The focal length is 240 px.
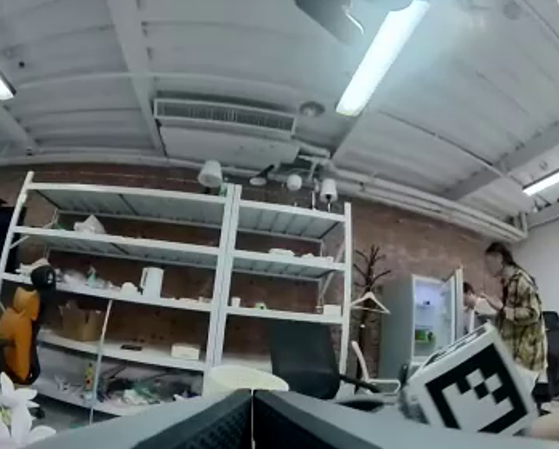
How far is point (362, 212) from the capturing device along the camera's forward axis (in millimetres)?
3110

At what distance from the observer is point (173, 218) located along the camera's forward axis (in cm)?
243.5

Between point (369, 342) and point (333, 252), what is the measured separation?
1.108 metres

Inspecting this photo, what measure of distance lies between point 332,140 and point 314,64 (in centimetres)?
96.2

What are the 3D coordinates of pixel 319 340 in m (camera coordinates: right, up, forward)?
(0.291, -0.788, 1.533)

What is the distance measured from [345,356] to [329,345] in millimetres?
320

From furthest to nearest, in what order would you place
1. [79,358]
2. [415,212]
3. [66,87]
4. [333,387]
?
[415,212]
[66,87]
[79,358]
[333,387]

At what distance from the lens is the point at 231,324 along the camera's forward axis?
220.9 cm

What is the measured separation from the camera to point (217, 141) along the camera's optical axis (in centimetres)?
243.3

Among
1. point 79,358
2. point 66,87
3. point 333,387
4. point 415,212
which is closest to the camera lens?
point 333,387

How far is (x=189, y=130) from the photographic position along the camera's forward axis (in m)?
2.273

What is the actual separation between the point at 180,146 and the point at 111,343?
2.075 m

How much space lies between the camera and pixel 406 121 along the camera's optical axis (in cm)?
237.7

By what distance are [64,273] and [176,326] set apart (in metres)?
1.233

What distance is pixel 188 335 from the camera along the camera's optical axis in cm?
207.0

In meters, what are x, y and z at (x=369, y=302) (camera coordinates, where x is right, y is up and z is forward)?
(0.909, -0.747, 2.275)

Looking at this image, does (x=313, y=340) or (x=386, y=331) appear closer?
(x=313, y=340)

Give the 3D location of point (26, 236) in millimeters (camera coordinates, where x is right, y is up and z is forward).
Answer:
(-2424, 7, 1630)

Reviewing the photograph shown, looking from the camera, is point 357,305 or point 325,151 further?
point 325,151

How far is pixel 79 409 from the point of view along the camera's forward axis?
4.053ft

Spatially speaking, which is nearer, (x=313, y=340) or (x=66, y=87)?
(x=313, y=340)

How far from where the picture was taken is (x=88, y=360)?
1.689m

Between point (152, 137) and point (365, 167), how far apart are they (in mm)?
2612
